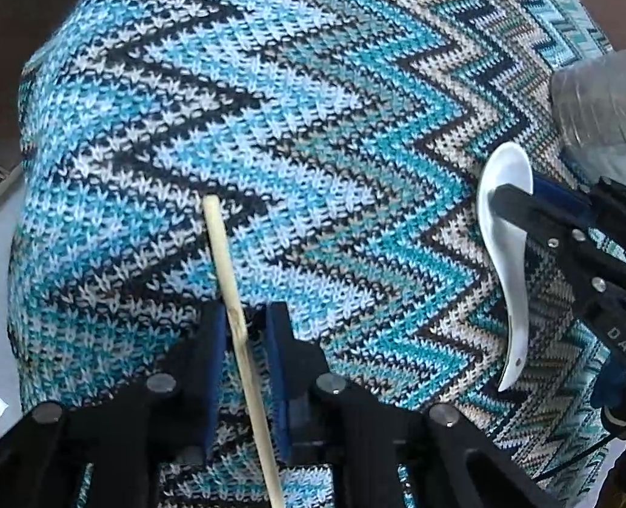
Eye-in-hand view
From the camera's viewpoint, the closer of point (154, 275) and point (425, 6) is point (154, 275).
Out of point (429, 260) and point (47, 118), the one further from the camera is point (429, 260).
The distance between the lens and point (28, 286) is 9.5 centimeters.
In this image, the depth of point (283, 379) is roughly 8.4 centimeters.
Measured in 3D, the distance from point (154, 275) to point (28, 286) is 4.4 centimeters.
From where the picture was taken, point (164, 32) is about 10.8 centimeters away.
